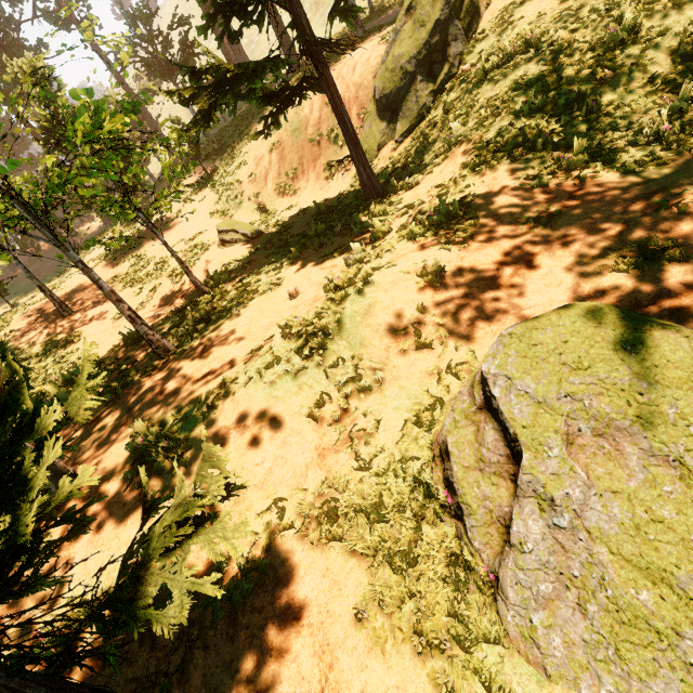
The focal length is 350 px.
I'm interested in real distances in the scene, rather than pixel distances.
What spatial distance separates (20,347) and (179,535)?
17038mm

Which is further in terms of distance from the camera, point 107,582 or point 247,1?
point 247,1

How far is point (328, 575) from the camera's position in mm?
3684

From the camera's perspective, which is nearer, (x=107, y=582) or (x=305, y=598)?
(x=305, y=598)

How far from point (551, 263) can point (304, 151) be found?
15.4 meters

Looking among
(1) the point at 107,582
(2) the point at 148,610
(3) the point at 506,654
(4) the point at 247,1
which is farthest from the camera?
(4) the point at 247,1

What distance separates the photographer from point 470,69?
11.4 metres

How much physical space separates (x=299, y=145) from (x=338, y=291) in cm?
1475

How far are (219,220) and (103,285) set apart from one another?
12.4m

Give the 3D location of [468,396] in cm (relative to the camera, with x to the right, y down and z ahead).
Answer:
(131, 54, 373)

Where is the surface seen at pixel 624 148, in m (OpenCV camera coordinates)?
(5.73, -4.07, 7.14)

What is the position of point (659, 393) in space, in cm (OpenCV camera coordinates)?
(244, 37, 270)

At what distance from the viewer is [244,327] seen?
8289 mm

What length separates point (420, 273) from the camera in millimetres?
6070

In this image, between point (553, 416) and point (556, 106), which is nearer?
point (553, 416)

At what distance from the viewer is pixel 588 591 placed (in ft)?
8.34

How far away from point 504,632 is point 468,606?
324mm

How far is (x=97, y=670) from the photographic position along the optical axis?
12.9 feet

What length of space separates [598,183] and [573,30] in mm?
5789

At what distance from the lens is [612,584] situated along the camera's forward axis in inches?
97.2

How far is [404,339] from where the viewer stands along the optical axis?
18.1ft

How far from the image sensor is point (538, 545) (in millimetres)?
2740

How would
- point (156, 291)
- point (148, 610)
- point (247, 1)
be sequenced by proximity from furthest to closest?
point (156, 291) → point (247, 1) → point (148, 610)
